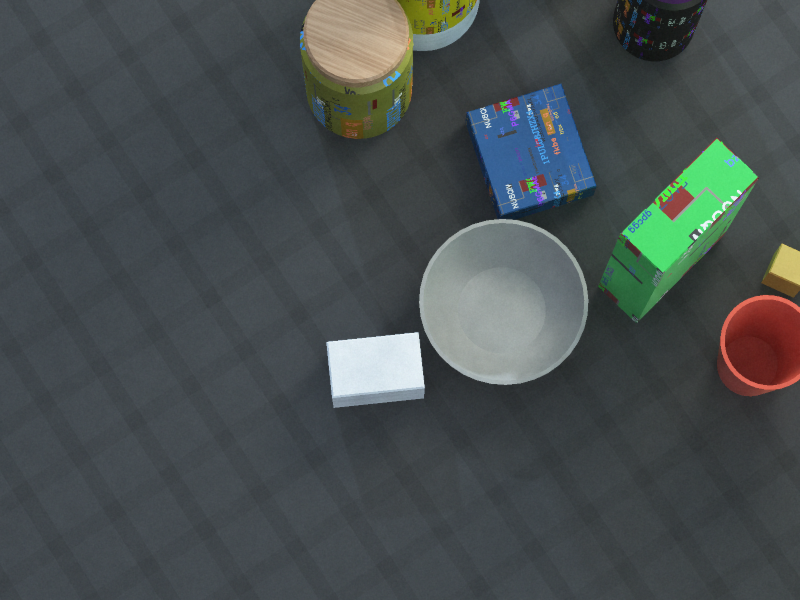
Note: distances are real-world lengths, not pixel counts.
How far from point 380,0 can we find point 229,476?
365mm

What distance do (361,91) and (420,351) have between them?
19.3 centimetres

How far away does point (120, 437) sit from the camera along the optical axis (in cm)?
168.4

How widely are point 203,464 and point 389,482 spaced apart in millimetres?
137

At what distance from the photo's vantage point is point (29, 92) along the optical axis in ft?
5.699

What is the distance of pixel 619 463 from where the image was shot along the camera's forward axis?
168.1 centimetres

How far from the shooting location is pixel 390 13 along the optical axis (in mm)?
1603

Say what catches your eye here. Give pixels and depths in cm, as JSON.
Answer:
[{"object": "box", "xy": [530, 153], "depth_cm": 169.9}, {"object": "bowl", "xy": [503, 301], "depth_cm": 170.1}]

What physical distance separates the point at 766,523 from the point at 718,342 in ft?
0.453

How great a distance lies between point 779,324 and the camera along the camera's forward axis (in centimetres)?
165.2

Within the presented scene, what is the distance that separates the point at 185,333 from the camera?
66.92 inches

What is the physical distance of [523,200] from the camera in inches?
66.60

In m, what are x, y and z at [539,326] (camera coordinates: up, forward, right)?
(-0.020, 1.697, 0.103)

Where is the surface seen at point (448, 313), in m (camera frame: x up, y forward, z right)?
(-0.010, 1.694, 0.036)

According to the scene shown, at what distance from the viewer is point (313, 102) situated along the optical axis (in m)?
1.691

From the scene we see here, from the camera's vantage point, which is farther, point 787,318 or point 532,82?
point 532,82
